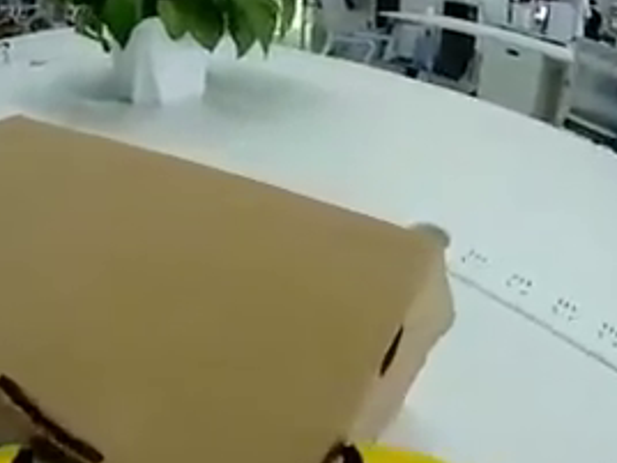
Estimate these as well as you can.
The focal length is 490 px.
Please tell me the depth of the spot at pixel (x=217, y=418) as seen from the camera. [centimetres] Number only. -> 10.8
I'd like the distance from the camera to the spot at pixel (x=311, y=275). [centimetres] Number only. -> 16.0
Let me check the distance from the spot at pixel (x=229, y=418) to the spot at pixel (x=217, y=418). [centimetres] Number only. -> 0.3
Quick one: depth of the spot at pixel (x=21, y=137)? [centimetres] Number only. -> 24.6
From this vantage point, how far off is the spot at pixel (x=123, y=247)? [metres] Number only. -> 0.162
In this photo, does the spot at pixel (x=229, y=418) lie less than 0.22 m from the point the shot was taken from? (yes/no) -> Yes.
